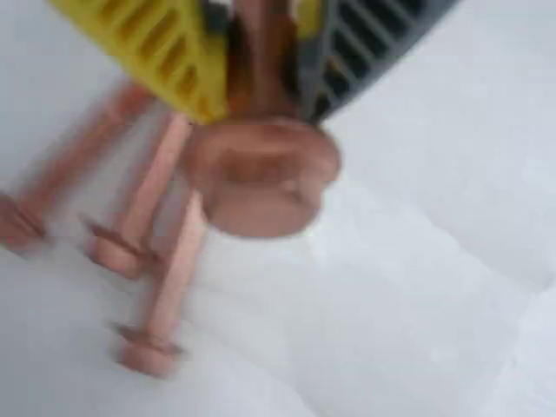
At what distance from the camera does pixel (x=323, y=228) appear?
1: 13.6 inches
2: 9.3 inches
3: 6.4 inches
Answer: 2: 9.3 inches
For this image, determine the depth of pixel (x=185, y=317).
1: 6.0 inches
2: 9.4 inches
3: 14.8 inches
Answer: 2: 9.4 inches
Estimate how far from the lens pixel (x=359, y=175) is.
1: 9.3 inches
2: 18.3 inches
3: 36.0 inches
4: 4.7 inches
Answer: 1: 9.3 inches
